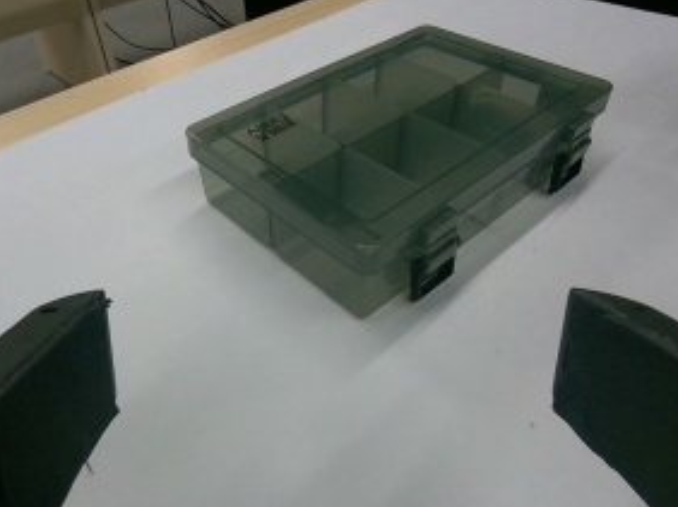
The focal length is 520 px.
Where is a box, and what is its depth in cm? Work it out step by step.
Position in the image: (397, 142)
Endpoints: (251, 234), (606, 82)
Apparent span = sqrt((606 - 251)**2 + (234 - 82)**2) = 386 px
Physical span ~ 21.3 cm
Distance = focal length * physical span / apparent span = 520 * 21.3 / 386 = 28.7 cm
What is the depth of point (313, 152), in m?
0.256
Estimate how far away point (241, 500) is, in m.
0.185
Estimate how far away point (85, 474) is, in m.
0.194
